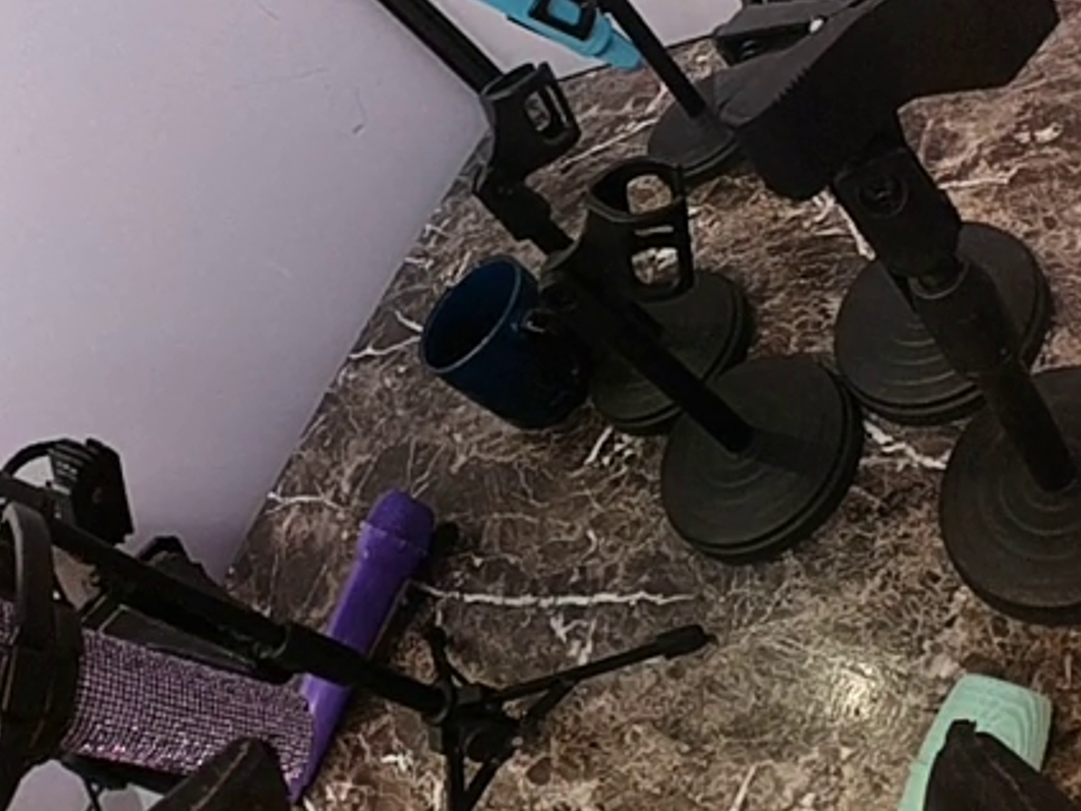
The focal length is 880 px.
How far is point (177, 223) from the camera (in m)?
0.776
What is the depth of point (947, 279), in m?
0.225
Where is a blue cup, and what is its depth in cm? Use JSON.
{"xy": [493, 345], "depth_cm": 51.0}
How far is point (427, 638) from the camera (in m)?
0.504
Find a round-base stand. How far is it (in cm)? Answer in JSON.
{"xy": [1054, 557], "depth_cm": 29.2}
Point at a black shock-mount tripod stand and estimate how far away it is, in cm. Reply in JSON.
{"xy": [62, 518], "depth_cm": 31.7}
